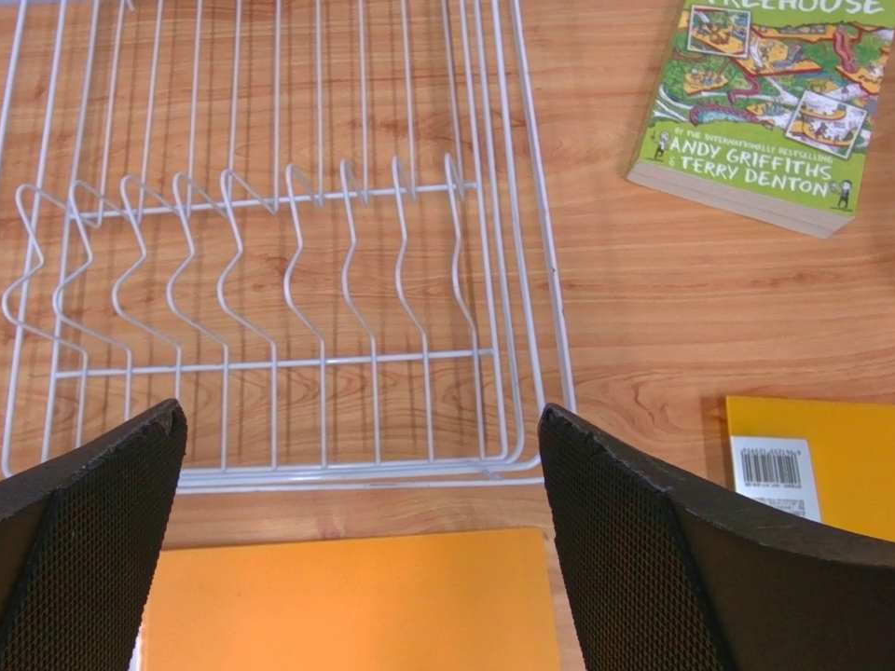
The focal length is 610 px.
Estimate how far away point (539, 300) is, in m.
0.39
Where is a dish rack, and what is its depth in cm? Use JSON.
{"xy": [221, 280], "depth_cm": 40.4}
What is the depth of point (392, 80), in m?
0.44
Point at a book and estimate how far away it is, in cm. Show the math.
Pixel: (767, 98)
Edges: (661, 74), (872, 121)
Size in pixels = √((872 - 661)² + (121 - 74)²) = 216 px
Real size ≈ 13.1 cm
Distance = focal length × real size / size in pixels = 610 × 13.1 / 216 = 37.0 cm
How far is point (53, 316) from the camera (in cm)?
40.7
